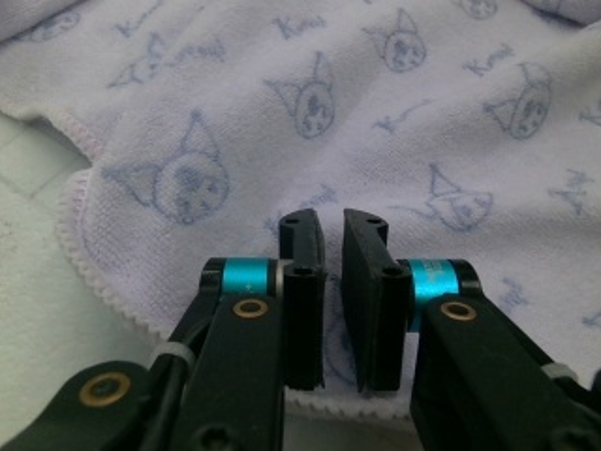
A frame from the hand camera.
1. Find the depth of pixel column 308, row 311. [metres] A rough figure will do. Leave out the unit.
0.08
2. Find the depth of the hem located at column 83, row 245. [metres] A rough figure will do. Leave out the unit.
0.09
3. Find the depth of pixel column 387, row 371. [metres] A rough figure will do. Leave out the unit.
0.08
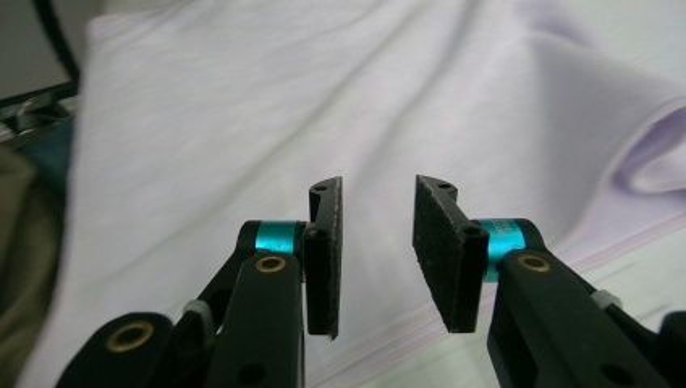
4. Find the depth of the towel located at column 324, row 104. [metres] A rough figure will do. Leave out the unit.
0.24
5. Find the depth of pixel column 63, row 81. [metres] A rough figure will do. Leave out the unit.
1.25
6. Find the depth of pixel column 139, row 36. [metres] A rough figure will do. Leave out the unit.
0.31
